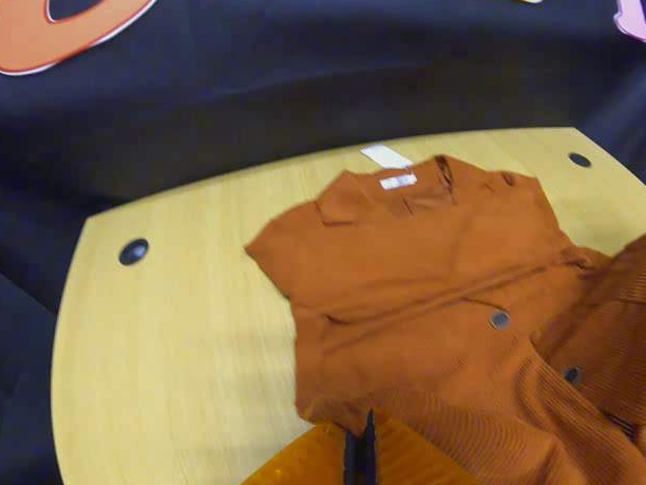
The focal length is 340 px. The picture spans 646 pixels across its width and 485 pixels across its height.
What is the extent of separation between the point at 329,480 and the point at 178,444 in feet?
1.10

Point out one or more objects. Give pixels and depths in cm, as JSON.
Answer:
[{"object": "table", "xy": [166, 367], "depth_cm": 37.8}, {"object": "shirt", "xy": [451, 293], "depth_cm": 37.1}]

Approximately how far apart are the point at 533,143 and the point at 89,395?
38.37 inches

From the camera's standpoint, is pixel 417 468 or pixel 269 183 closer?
pixel 417 468

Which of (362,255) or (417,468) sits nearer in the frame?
(417,468)

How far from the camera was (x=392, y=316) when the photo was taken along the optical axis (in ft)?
1.20

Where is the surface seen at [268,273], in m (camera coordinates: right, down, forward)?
(-0.074, 0.046, 0.450)

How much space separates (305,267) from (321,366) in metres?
0.15

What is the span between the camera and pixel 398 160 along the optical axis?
1.855 feet

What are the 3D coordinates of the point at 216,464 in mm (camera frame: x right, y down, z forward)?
(-128, 271, 285)

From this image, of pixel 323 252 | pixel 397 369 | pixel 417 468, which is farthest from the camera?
pixel 323 252

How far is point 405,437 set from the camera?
0.342 ft

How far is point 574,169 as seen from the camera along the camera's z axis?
0.56 metres

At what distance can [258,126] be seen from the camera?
19.48 inches

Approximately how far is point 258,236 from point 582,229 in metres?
0.53

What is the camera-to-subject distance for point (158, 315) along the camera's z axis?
0.44 metres

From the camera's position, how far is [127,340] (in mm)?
409

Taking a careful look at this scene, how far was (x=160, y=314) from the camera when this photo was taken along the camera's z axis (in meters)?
0.44
